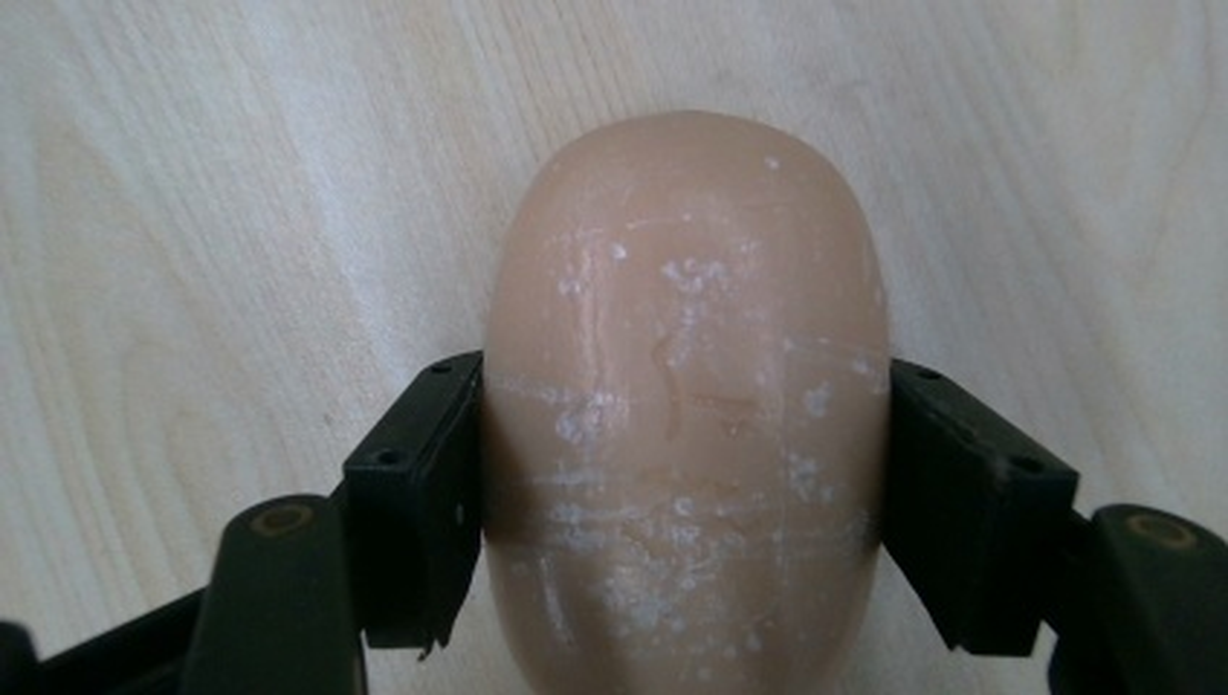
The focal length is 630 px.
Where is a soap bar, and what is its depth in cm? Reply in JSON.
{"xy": [684, 401], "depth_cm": 7.0}
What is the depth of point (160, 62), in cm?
10.5
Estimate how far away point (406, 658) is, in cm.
10.2
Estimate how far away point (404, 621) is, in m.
0.070
